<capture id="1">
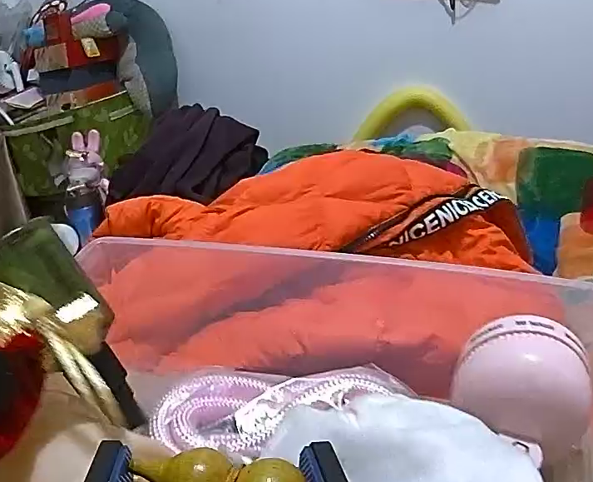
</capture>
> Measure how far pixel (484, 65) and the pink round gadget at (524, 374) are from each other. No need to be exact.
A string stretched from pixel (484, 65) to the pink round gadget at (524, 374) would measure 1.60m.
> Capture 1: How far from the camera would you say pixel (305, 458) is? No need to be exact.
From the lens, pixel (305, 458) is about 0.11m away.
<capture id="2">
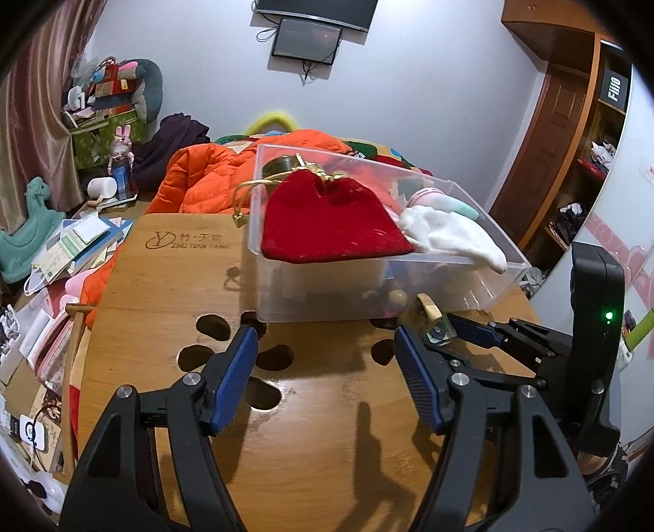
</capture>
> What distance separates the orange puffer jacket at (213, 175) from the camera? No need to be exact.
The orange puffer jacket at (213, 175) appears at a camera distance of 0.34m.
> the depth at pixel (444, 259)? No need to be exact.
From the viewpoint of this photo, pixel (444, 259) is 0.16m away.
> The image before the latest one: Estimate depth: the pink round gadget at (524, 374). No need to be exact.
Looking through the camera, the pink round gadget at (524, 374) is about 0.17m away.
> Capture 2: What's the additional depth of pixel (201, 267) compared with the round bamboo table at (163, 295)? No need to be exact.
Depth-wise, pixel (201, 267) exceeds the round bamboo table at (163, 295) by 0.03m.
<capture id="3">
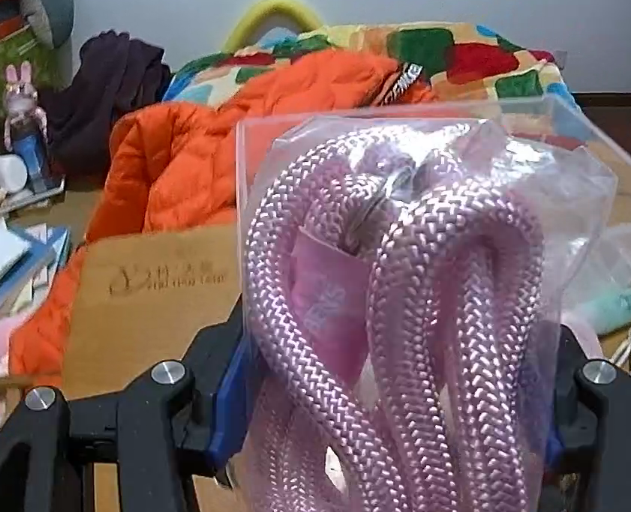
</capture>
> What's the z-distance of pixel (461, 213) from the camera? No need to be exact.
The depth at pixel (461, 213) is 0.07m.
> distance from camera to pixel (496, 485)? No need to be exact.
The distance between the lens and pixel (496, 485) is 0.07m.
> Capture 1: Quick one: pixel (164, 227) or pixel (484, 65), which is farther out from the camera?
Looking at pixel (484, 65) and pixel (164, 227), the one further back is pixel (484, 65).
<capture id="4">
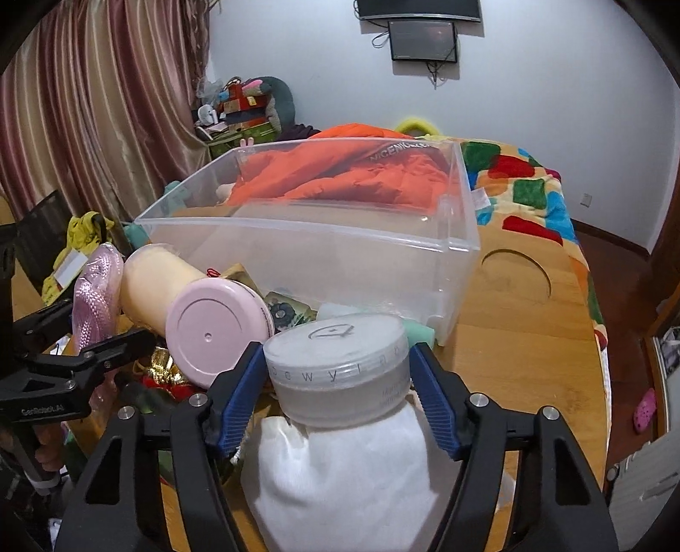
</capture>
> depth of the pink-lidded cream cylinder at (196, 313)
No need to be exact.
The estimated depth of the pink-lidded cream cylinder at (196, 313) from the camera is 0.12m.
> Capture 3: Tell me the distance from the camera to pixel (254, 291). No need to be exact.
Pixel (254, 291) has a depth from the camera of 0.09m.
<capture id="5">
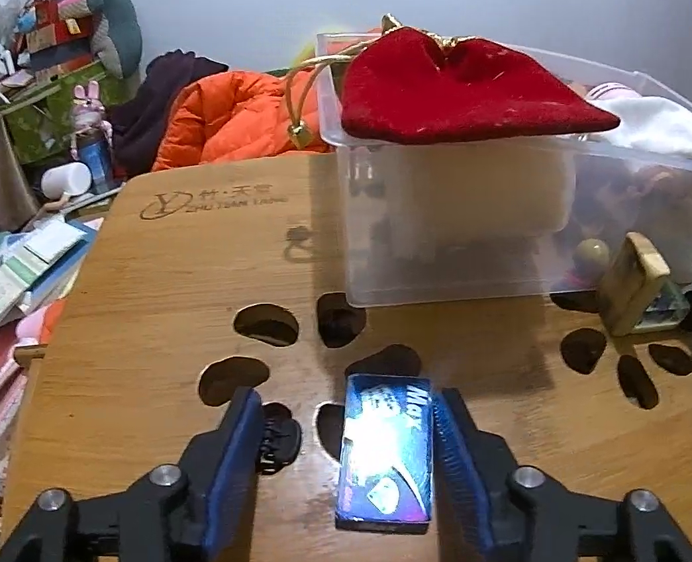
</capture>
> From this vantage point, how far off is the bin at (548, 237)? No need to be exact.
The bin at (548, 237) lies at roughly 0.14m from the camera.
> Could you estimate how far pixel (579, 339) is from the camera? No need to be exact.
Along the camera's viewing axis, pixel (579, 339) is 0.15m out.
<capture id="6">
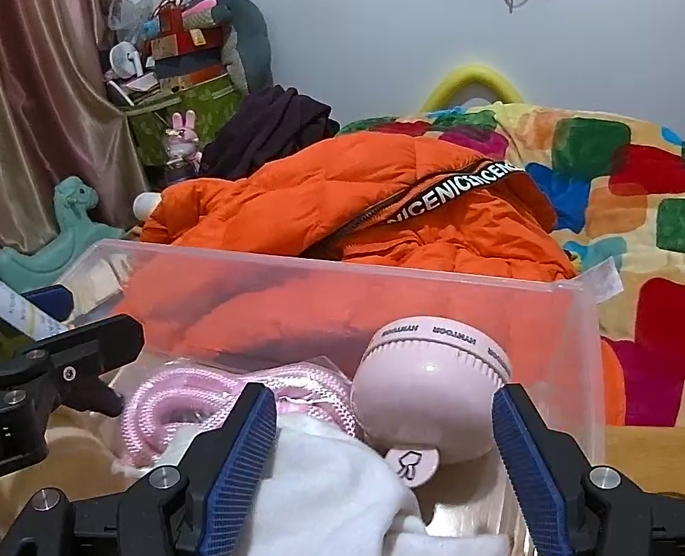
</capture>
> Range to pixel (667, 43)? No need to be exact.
In camera coordinates, pixel (667, 43) has a depth of 1.04m.
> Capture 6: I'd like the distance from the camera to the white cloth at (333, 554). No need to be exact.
The depth of the white cloth at (333, 554) is 0.08m.
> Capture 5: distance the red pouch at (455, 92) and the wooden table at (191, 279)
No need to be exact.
In the real scene, the red pouch at (455, 92) and the wooden table at (191, 279) are separated by 0.13m, point to point.
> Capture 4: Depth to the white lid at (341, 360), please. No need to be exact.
In camera coordinates, the white lid at (341, 360) has a depth of 0.09m.
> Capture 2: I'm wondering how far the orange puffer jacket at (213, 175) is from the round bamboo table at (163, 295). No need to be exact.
Straight-line distance, the round bamboo table at (163, 295) to the orange puffer jacket at (213, 175): 0.24m.
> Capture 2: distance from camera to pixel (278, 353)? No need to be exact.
The z-distance from the camera to pixel (278, 353) is 0.16m.
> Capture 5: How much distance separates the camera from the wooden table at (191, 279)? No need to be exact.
Seen from the camera, the wooden table at (191, 279) lies at a depth of 0.17m.
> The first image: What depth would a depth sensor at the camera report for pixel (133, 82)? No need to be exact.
The camera sees pixel (133, 82) at a depth of 1.74m.
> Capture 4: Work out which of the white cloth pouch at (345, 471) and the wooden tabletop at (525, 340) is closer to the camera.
Between the wooden tabletop at (525, 340) and the white cloth pouch at (345, 471), the nearer to the camera turns out to be the white cloth pouch.
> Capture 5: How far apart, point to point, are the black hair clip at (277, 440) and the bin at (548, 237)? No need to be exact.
A straight line from the black hair clip at (277, 440) to the bin at (548, 237) would be 0.12m long.
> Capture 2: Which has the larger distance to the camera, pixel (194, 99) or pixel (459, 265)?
Measured from the camera, the farther of pixel (194, 99) and pixel (459, 265) is pixel (194, 99).
